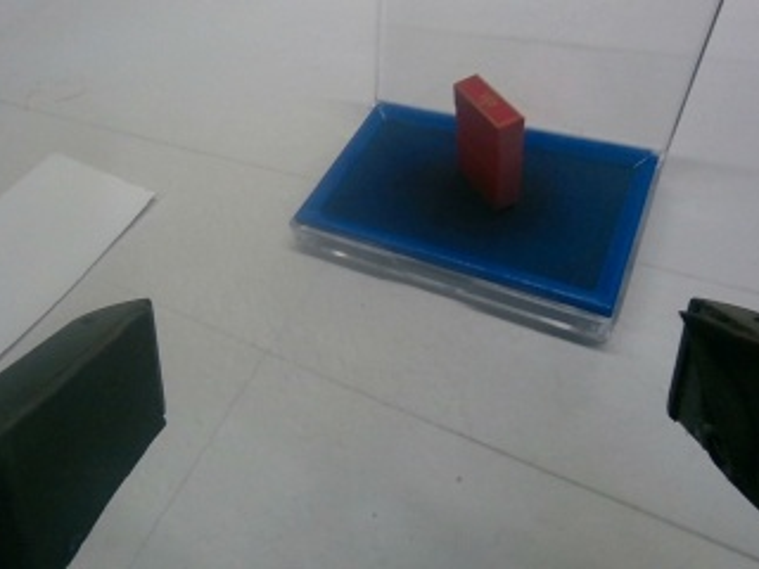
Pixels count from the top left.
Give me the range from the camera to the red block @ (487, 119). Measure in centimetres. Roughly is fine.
It's roughly 18 cm from the lens.
